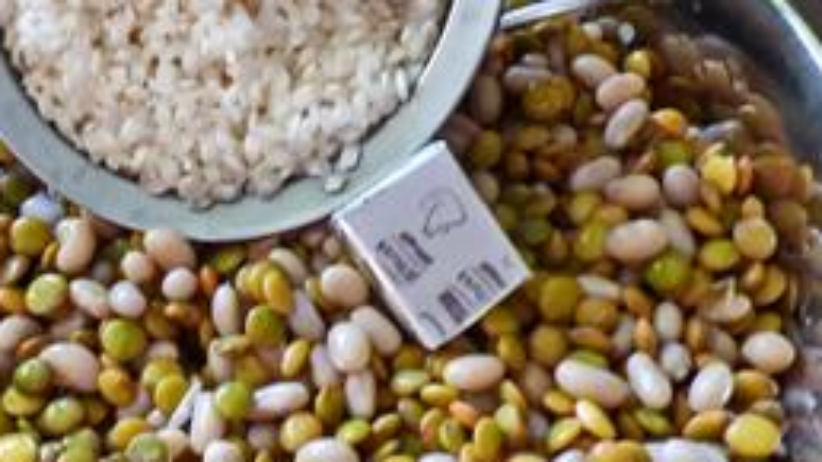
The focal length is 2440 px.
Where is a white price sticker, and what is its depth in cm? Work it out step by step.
Position in the image: (431, 246)
Opposite edges: (393, 176), (476, 320)
Span in pixels = √((476 - 393)² + (320 - 176)²) = 166 px
Real span ≈ 2.6 cm
Distance from the camera = focal length × real span / span in pixels = 2440 × 2.6 / 166 = 38.2 cm
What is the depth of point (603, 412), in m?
0.382
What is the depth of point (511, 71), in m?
0.416
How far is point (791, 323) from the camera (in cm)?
39.4
